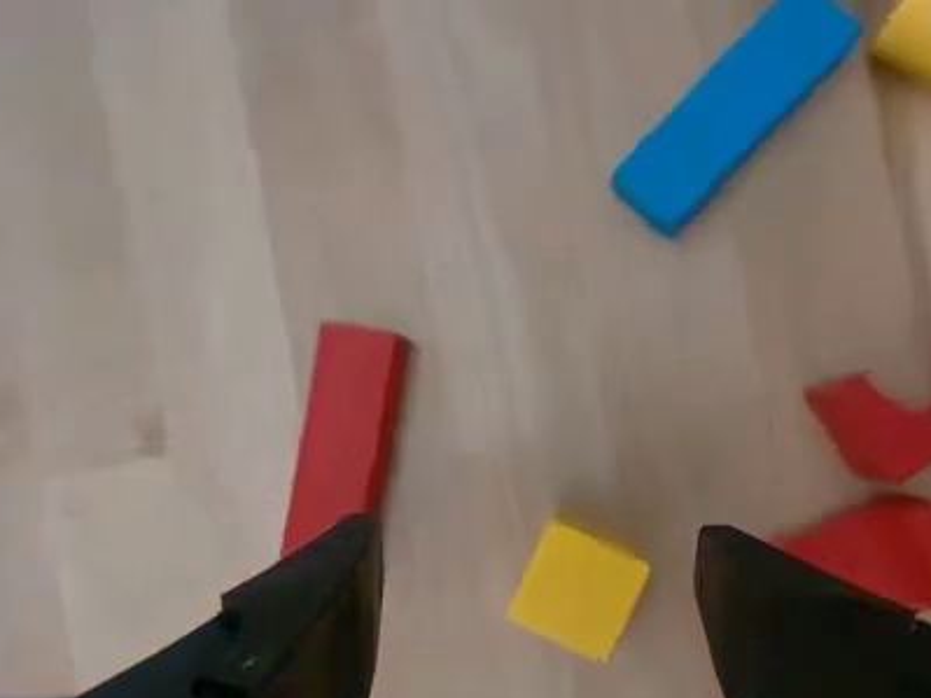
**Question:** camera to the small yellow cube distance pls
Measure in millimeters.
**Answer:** ~202 mm.

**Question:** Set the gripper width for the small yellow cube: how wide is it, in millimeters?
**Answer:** ~30 mm.

